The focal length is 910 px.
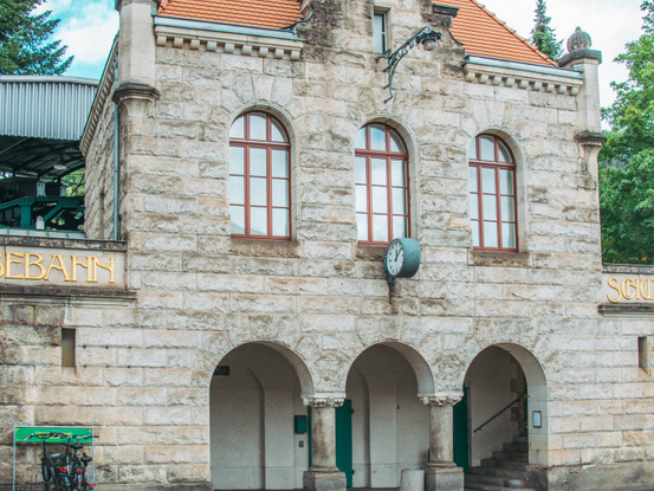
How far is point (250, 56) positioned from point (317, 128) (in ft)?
6.00

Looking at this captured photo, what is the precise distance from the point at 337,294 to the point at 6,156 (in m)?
13.6

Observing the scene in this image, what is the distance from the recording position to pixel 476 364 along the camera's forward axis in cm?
2093

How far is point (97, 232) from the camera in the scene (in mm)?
20297

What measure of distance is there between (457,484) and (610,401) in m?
3.80

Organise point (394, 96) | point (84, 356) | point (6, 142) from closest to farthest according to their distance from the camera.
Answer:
point (84, 356) → point (394, 96) → point (6, 142)

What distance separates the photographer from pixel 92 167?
860 inches

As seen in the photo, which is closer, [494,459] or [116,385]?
[116,385]

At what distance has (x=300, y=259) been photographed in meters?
16.7

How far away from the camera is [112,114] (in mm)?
17696

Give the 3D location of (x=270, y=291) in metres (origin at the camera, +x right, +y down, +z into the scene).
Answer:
(-1.02, 0.83, 16.37)

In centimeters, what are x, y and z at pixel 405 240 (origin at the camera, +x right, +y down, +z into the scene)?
(140, -9, 1643)

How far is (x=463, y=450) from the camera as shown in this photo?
68.5ft

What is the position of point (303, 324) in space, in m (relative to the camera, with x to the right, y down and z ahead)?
(-0.43, 1.43, 16.52)

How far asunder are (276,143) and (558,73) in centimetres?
639

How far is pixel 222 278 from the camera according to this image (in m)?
16.1

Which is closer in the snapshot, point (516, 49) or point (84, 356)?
point (84, 356)

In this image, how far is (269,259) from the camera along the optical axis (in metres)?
16.4

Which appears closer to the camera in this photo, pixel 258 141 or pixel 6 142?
pixel 258 141

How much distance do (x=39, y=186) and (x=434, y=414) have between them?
48.5ft

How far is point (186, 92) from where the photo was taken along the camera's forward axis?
53.6ft

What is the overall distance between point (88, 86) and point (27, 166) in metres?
3.65

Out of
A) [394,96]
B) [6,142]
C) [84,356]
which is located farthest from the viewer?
[6,142]
